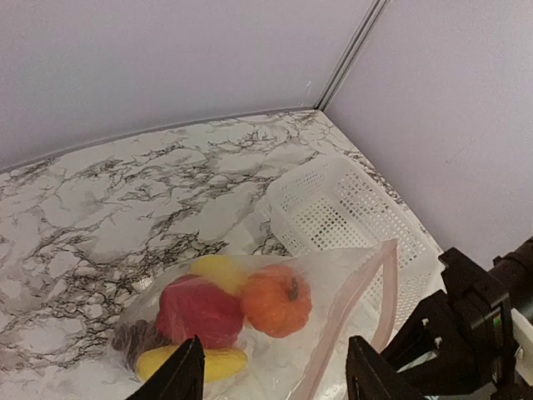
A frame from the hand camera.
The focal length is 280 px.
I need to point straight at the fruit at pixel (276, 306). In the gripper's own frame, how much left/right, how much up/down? right 0.4 centimeters, down 10.9 centimeters
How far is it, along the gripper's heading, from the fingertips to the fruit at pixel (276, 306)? approximately 13.4 centimeters
